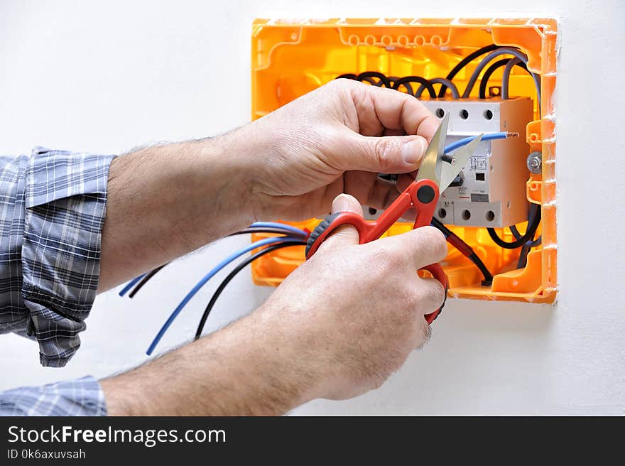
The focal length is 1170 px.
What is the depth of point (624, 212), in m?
0.739
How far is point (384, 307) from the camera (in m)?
0.625
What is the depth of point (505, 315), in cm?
77.3
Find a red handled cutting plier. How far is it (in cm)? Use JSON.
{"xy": [408, 199], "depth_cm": 67.6}
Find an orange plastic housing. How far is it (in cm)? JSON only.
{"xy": [426, 58], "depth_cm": 79.2}
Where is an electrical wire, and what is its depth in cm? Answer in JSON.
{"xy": [244, 231], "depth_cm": 81.5}
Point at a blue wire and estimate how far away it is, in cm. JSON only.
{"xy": [207, 279], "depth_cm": 82.0}
